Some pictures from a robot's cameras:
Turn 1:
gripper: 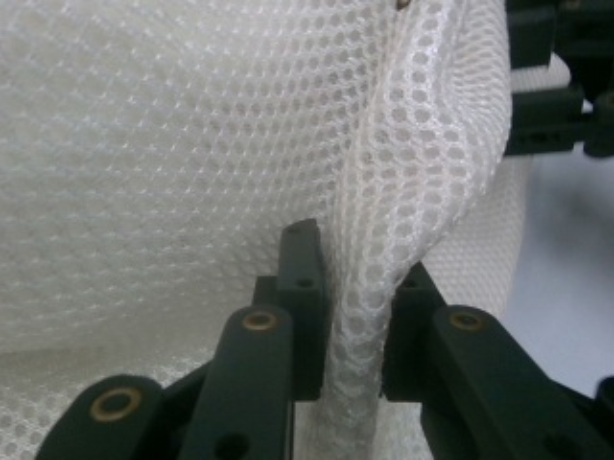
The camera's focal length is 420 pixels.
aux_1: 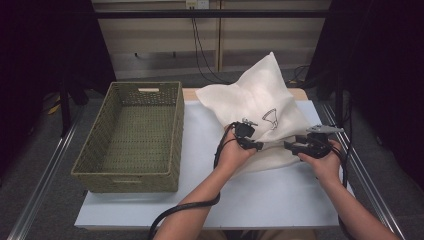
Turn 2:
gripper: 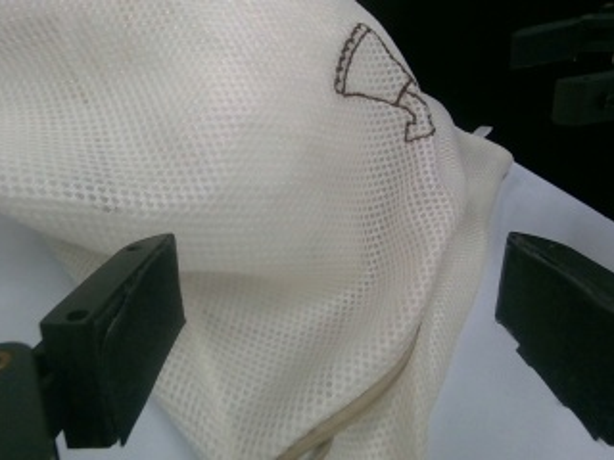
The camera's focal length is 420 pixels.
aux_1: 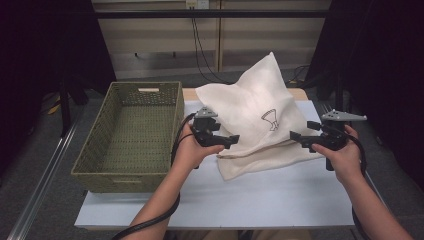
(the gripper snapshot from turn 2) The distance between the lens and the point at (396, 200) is 22.2 centimeters.
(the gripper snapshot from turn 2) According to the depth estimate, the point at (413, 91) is 23.7 centimeters from the camera.
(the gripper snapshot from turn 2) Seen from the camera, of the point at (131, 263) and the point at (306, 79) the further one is the point at (306, 79).
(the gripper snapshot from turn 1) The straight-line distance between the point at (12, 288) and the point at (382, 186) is 7.9 centimeters.
